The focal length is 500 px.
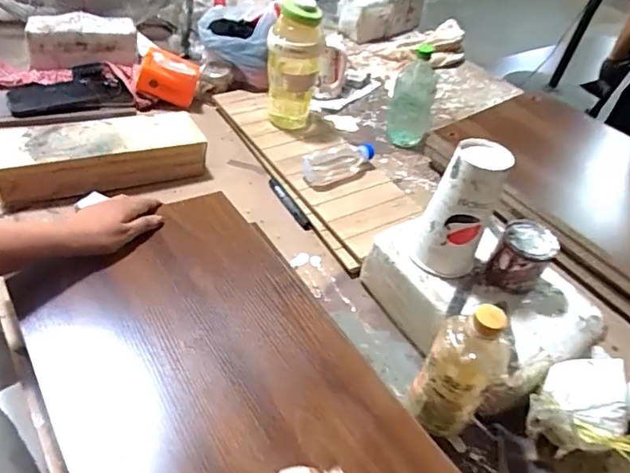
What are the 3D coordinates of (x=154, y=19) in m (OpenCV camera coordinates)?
(-0.447, -0.600, 1.331)

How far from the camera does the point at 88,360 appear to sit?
0.52 metres

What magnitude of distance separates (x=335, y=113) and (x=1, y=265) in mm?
822

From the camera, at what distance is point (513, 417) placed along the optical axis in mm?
653

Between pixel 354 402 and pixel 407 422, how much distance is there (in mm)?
58

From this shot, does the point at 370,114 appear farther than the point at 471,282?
Yes

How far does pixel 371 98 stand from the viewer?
125.6 centimetres

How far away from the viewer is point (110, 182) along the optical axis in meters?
0.83

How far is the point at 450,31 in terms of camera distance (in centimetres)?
137.1

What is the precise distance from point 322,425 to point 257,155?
598 mm

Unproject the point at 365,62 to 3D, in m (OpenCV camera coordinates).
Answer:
(0.130, -0.461, 1.331)

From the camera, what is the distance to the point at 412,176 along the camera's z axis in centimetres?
103.3

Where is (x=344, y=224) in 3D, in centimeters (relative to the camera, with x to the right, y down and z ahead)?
(4.7, -2.1, 84.6)

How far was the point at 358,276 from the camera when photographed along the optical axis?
31.19 inches

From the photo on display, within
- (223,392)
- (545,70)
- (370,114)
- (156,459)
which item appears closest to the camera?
(156,459)

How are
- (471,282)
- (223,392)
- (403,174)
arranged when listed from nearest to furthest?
(223,392) < (471,282) < (403,174)

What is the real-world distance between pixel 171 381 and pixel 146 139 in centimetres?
47.6

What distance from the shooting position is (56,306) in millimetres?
541

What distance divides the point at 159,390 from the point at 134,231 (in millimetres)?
223

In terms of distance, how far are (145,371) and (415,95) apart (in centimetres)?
76.7

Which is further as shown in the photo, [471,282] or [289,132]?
[289,132]

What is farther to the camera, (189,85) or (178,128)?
(189,85)

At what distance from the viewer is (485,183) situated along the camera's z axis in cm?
59.0
